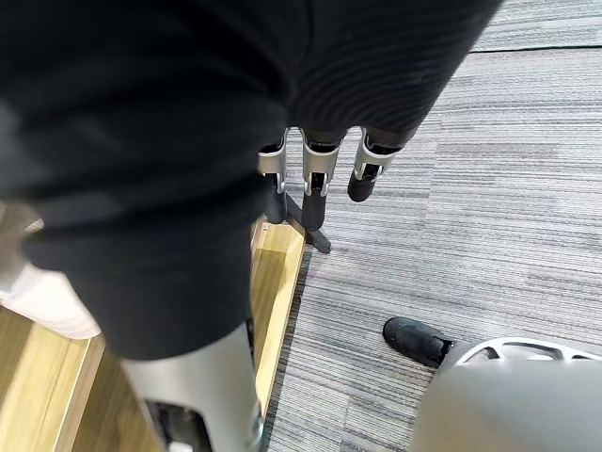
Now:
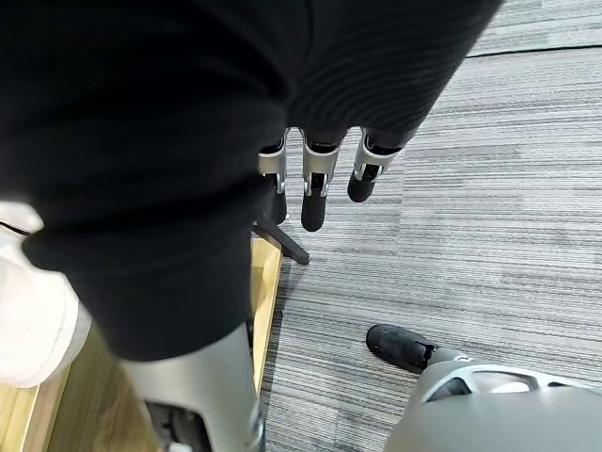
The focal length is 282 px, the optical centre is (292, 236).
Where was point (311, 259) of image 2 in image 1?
[333, 248]
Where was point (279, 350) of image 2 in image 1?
[295, 335]
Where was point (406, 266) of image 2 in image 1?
[429, 262]
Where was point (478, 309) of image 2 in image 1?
[499, 309]
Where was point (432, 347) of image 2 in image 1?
[449, 343]
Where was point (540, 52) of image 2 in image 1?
[587, 49]
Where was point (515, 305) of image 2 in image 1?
[539, 308]
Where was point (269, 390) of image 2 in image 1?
[283, 371]
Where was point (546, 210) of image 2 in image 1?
[580, 213]
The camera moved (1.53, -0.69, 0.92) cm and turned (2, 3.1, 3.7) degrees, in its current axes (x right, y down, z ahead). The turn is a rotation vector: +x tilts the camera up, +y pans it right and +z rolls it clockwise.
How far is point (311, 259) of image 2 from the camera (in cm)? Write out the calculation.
Match in image 1: (333, 248)
Lens distortion: small
Corrected for the turn = (333, 248) rotated by (-2, -3.1, -3.7) degrees = (319, 256)
Shift in x = 319 - 311 = 8 px, too small to triangulate
Depth by eye: about 61.3 cm
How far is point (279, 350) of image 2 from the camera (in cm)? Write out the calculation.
Match in image 1: (295, 335)
Lens distortion: small
Corrected for the turn = (295, 335) rotated by (-2, -3.1, -3.7) degrees = (286, 346)
Shift in x = 286 - 279 = 7 px, too small to triangulate
Depth by eye: about 58.2 cm
